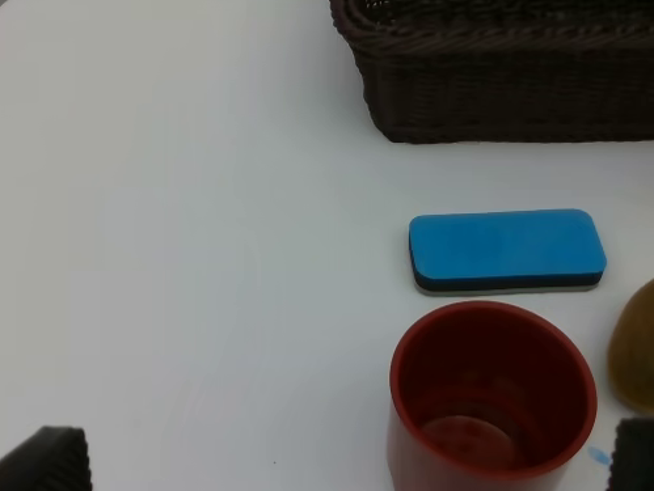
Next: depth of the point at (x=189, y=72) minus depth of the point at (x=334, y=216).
~10.1 cm
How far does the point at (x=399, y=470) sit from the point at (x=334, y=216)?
~19.6 cm
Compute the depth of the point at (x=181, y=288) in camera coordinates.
~47.7 cm
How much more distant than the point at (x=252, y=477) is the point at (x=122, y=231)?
~10.5 cm
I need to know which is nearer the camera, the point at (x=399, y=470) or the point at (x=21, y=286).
The point at (x=399, y=470)
